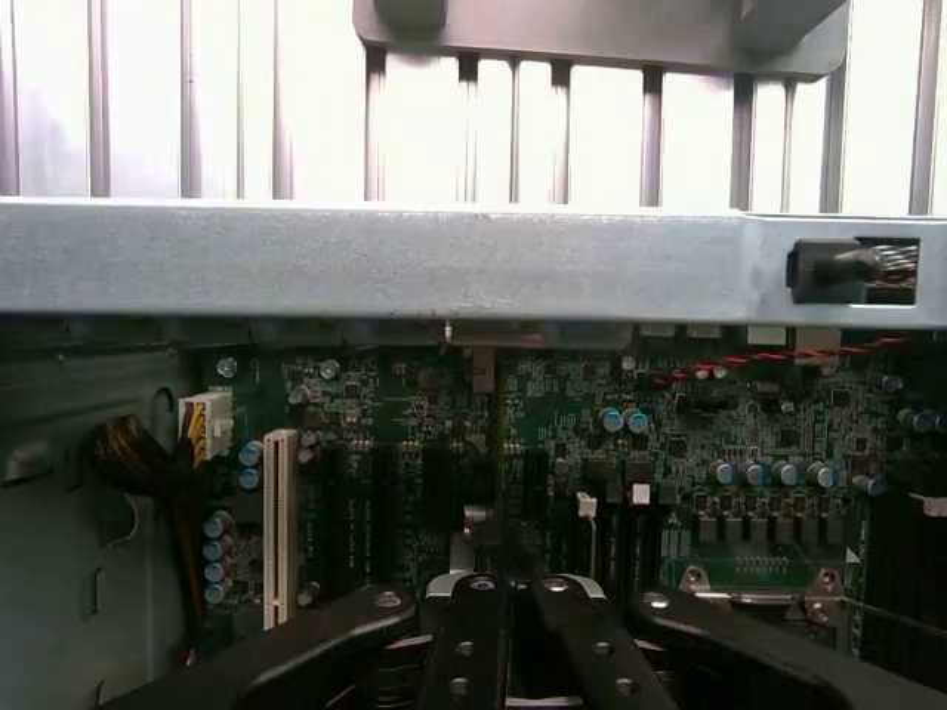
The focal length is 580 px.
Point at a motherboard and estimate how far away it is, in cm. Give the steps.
Pixel: (725, 477)
Endpoints: (206, 491), (883, 492)
Span in pixels = sqrt((883 - 206)^2 + (492 - 491)^2) = 677 px
Actual span ≈ 27.5 cm
Distance from the camera = focal length * actual span / span in pixels = 580 * 27.5 / 677 = 23.6 cm
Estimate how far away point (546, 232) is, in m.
0.084
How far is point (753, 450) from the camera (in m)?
0.237
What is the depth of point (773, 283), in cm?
8.5
